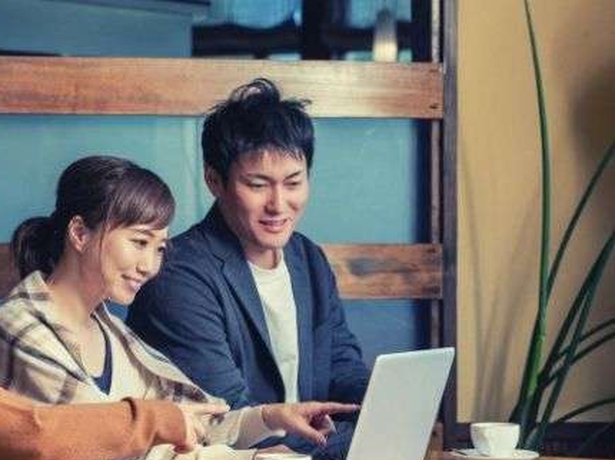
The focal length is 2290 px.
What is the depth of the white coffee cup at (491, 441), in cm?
381.3
